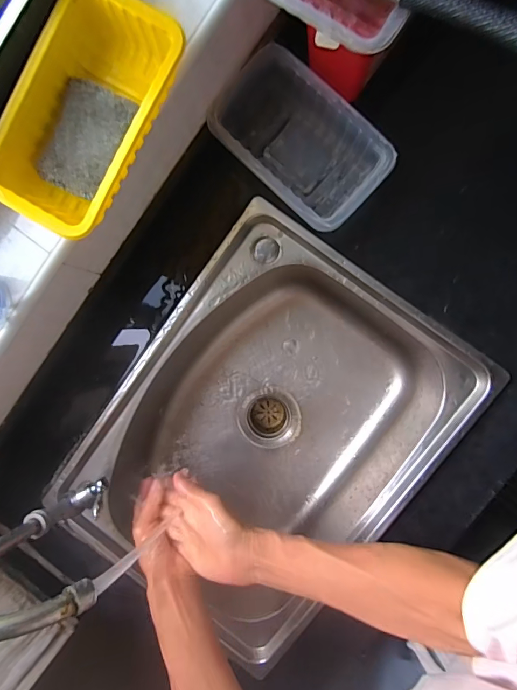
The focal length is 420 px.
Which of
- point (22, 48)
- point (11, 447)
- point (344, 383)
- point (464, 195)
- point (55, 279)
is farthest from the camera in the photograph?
point (344, 383)

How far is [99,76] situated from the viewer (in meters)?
0.43

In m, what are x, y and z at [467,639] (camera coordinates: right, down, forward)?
(0.170, 0.240, 0.337)

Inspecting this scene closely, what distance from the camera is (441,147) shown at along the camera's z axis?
0.57m

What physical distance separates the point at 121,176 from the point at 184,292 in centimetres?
19.9

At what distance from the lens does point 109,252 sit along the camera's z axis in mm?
532

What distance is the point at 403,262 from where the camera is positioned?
563 millimetres

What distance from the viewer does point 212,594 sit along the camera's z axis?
0.60m

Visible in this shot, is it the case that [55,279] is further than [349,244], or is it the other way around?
[349,244]

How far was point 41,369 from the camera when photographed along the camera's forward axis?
0.57 meters

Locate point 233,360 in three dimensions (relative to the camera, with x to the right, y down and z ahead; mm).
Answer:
(-45, 28, 760)

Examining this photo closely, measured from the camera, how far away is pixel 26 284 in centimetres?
45.6

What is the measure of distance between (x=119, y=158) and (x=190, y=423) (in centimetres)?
49.9

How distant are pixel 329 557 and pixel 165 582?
0.687 ft

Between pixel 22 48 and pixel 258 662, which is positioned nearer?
pixel 22 48

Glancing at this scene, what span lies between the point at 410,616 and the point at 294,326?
47.4 cm

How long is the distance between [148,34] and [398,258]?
1.243 feet

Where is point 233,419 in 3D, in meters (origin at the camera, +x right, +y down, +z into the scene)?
(-0.047, 0.139, 0.766)

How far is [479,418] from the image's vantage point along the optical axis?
0.55 meters

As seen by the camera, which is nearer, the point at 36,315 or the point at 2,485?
the point at 36,315

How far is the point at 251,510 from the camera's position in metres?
0.77

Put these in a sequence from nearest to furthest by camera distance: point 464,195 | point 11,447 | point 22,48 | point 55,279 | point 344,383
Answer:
point 22,48
point 55,279
point 464,195
point 11,447
point 344,383

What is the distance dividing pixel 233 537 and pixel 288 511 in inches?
12.80
